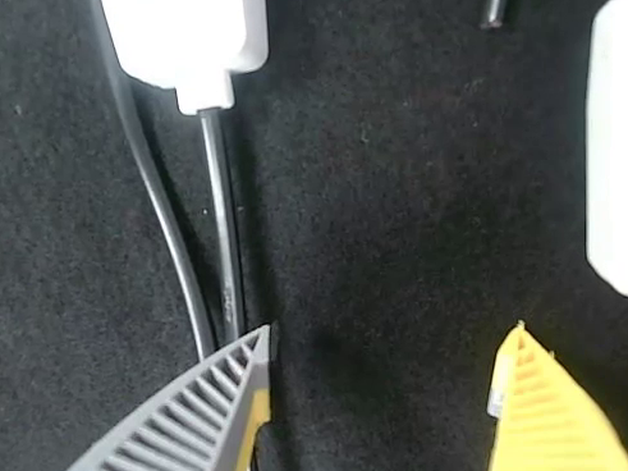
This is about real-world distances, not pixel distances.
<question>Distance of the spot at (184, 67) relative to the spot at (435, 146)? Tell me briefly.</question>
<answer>Estimated: 0.053 m.</answer>
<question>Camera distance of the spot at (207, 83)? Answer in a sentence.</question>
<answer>The camera is 0.120 m from the spot at (207, 83).</answer>
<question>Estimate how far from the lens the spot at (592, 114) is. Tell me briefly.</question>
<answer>Approximately 0.109 m.</answer>
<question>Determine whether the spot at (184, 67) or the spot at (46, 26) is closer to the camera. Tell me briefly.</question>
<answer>The spot at (184, 67), I think.</answer>
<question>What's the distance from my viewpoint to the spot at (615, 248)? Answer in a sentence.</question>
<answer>It's 0.101 m away.</answer>
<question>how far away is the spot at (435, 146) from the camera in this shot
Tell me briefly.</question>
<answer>About 0.119 m from the camera.</answer>
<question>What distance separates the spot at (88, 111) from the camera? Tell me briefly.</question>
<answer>Close to 0.138 m.</answer>
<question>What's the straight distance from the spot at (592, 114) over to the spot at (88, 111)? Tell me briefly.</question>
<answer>Close to 0.109 m.</answer>
